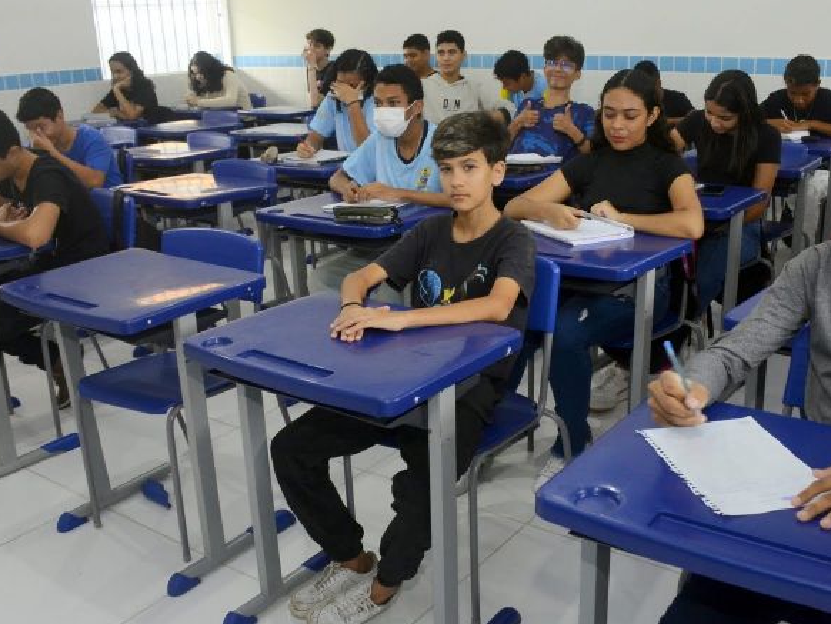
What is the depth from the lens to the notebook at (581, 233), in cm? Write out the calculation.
Edge pixels: (522, 221), (634, 233)
True size across the line of sight ≈ 34.5 cm
Apparent size = √((634 − 522)² + (233 − 221)²) = 113 px
Focal length ≈ 850 px
Distance from the camera = focal length × true size / apparent size = 850 × 34.5 / 113 = 259.5 cm
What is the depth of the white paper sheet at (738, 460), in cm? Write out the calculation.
Edge pixels: (639, 431), (814, 480)
True size across the line of sight ≈ 25.7 cm
Apparent size = √((814 − 639)² + (480 − 431)²) = 182 px
Distance from the camera = focal length × true size / apparent size = 850 × 25.7 / 182 = 120.0 cm
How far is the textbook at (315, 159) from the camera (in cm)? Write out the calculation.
Edge pixels: (277, 161), (349, 155)
True size across the line of sight ≈ 35.6 cm
Apparent size = √((349 − 277)² + (161 − 155)²) = 72 px
Distance from the camera = focal length × true size / apparent size = 850 × 35.6 / 72 = 420.3 cm
